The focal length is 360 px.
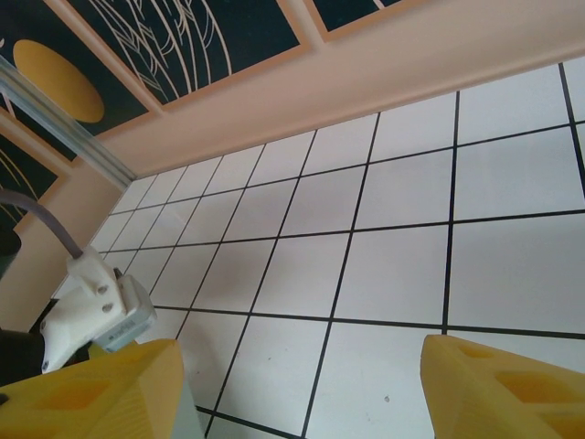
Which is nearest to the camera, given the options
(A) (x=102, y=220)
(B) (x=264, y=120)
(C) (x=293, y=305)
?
(C) (x=293, y=305)

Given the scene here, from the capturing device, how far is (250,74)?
54.7 cm

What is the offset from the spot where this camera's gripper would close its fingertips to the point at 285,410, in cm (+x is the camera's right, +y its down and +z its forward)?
(-0.8, 12.3, 21.0)

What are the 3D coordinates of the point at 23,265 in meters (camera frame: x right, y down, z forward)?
(-0.528, 0.083, 0.701)

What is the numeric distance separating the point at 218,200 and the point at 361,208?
25.9 cm

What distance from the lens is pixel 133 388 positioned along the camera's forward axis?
68mm

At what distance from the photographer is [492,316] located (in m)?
0.262

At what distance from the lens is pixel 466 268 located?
29.5 cm

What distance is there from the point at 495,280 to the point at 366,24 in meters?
0.335

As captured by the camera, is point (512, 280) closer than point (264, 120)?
Yes

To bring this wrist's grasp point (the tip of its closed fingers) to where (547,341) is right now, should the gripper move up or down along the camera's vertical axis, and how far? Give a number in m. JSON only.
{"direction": "down", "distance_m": 0.044}

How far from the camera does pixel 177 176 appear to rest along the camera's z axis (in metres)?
0.714

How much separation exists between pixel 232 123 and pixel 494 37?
1.351ft

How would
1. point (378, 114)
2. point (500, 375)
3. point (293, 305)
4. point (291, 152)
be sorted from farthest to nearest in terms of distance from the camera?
1. point (291, 152)
2. point (378, 114)
3. point (293, 305)
4. point (500, 375)

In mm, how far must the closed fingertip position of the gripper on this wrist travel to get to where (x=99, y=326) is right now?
201

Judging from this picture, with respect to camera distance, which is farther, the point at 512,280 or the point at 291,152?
the point at 291,152

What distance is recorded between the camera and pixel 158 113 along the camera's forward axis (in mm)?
681

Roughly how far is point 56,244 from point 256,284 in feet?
1.861

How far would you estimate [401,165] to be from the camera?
15.99 inches

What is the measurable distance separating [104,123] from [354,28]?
0.567 metres

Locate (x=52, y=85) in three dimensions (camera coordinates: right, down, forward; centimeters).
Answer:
(-47.5, -27.3, 70.8)

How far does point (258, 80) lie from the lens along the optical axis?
55.2 cm

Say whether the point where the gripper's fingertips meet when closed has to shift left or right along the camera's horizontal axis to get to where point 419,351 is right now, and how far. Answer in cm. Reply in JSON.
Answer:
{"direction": "right", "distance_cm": 9.5}

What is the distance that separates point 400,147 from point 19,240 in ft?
1.225

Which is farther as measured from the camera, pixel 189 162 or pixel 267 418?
pixel 189 162

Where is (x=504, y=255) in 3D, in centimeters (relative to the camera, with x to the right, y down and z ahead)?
(16.9, 2.6, 28.5)

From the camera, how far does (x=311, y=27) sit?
18.13 inches
